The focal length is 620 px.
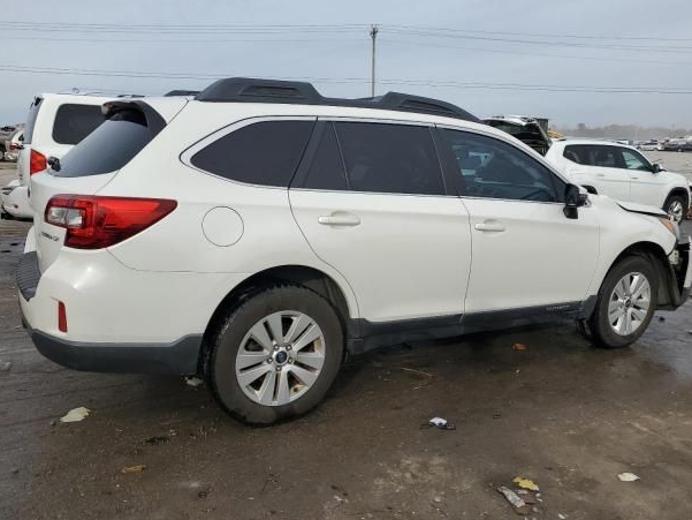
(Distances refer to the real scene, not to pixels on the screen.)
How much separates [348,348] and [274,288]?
0.69 meters

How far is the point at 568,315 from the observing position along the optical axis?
4.79 m

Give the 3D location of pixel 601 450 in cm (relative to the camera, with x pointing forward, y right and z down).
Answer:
(350, 143, 106)

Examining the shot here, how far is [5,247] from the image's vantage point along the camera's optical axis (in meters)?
8.97

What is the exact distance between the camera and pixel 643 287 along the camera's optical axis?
5.19 m

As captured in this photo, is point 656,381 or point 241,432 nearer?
point 241,432

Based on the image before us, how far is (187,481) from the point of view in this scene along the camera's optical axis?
3055mm

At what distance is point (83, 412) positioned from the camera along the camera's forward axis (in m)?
3.75

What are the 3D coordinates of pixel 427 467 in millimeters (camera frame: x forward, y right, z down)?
(3251, 425, 1079)

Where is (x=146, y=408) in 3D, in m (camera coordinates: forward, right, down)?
(3.84, -1.22, 0.91)

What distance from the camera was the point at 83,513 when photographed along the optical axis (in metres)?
2.76

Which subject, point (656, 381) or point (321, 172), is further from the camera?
point (656, 381)

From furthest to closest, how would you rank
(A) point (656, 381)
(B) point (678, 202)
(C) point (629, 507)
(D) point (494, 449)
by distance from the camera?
(B) point (678, 202) > (A) point (656, 381) > (D) point (494, 449) > (C) point (629, 507)

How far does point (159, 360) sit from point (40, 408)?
3.63 ft

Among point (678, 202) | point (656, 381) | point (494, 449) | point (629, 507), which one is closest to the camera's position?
point (629, 507)

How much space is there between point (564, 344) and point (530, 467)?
233 cm

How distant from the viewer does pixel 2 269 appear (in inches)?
298

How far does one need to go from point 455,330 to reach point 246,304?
153 centimetres

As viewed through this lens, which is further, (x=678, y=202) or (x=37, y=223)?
(x=678, y=202)

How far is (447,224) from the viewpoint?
3.96 metres

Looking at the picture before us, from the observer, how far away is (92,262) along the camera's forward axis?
3.04m

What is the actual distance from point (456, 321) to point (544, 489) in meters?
1.34

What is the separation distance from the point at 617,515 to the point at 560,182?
2.52 m
